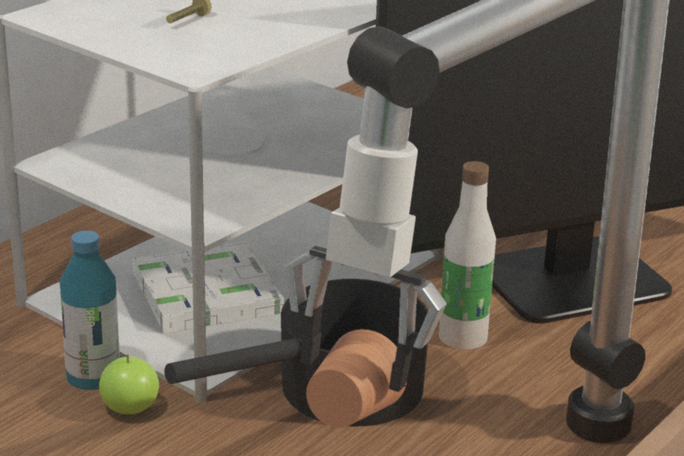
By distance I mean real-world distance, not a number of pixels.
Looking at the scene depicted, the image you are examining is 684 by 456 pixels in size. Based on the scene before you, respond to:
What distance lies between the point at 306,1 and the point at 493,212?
35.3 cm

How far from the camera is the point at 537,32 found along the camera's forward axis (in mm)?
1757

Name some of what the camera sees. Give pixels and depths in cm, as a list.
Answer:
- bolt (190,10): 168.5 cm

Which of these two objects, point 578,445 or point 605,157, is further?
point 605,157

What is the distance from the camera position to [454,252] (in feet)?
5.730

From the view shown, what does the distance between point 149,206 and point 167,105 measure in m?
0.294

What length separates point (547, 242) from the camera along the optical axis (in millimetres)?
1948

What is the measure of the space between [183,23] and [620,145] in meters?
0.525

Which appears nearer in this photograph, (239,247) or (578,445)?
(578,445)

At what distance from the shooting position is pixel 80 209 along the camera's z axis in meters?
2.104

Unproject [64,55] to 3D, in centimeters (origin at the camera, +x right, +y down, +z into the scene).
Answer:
(-38.9, -24.2, 207.6)

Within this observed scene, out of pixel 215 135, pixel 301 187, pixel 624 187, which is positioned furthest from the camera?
pixel 215 135

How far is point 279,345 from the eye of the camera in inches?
63.41

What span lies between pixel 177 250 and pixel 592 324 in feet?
2.071

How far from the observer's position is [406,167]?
1.298m

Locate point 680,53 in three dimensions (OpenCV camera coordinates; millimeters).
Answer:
(423, -219, 1852)

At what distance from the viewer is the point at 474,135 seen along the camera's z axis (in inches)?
70.38

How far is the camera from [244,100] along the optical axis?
1.972 m
